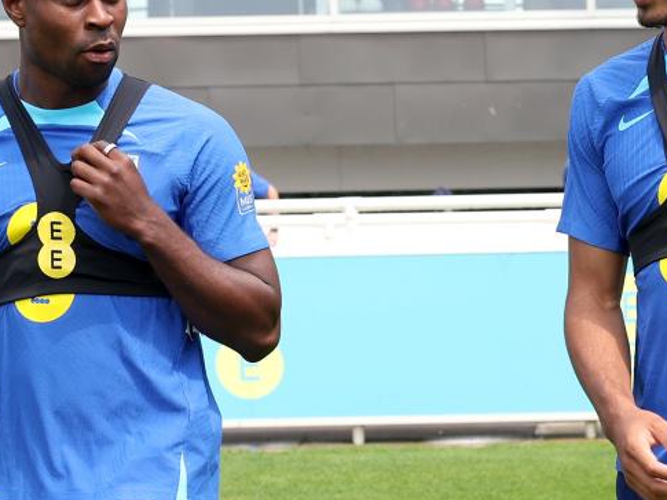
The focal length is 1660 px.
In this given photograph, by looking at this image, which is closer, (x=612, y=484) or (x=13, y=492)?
(x=13, y=492)

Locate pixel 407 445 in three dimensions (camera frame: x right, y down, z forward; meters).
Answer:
(0.49, 1.28, 10.86)

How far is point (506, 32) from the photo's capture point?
18213mm

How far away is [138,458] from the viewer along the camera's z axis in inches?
134

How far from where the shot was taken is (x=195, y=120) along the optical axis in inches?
140

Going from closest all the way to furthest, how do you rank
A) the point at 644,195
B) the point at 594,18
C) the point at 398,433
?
the point at 644,195
the point at 398,433
the point at 594,18

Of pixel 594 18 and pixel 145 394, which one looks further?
pixel 594 18

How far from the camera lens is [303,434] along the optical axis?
11.3 metres

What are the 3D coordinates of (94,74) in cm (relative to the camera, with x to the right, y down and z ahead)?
(-50, -37, 349)

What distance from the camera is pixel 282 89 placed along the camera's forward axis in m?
18.3

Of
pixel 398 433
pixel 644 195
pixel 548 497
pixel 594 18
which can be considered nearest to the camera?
pixel 644 195

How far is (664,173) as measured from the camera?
3.20 meters

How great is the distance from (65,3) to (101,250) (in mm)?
526

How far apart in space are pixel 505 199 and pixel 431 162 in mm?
8035

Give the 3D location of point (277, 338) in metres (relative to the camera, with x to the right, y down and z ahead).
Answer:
(-0.12, 0.19, 3.61)

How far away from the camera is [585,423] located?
36.3 feet

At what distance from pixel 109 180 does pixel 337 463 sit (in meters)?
7.08

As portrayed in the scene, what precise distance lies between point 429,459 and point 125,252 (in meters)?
6.99

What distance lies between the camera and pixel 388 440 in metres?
11.1

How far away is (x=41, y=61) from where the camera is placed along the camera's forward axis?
3.53 meters

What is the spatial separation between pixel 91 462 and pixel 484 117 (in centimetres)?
1520

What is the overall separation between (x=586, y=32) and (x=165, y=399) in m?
15.3

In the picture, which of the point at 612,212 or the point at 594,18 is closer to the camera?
the point at 612,212
